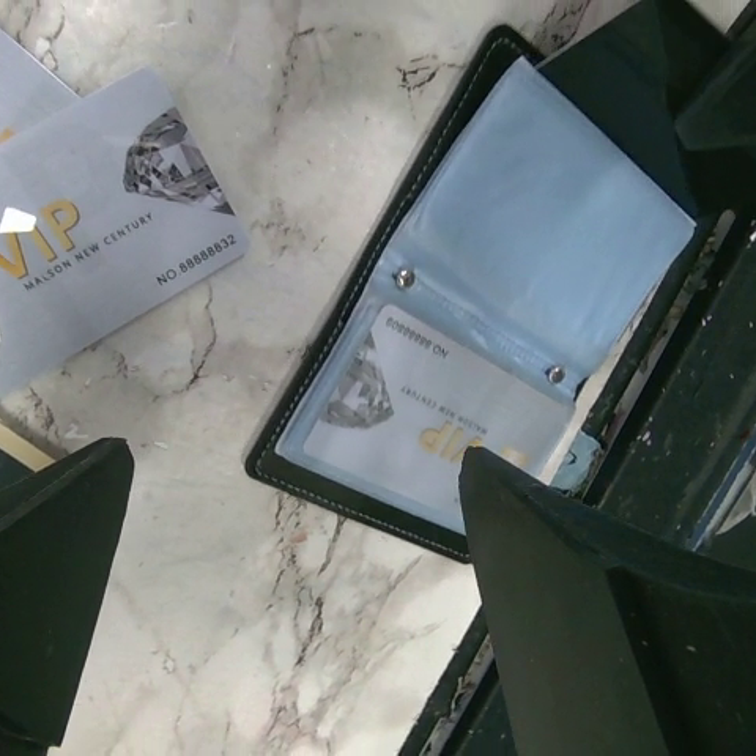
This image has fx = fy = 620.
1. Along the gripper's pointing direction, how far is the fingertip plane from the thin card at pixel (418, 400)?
Approximately 4.6cm.
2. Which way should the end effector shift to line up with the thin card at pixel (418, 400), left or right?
Right.
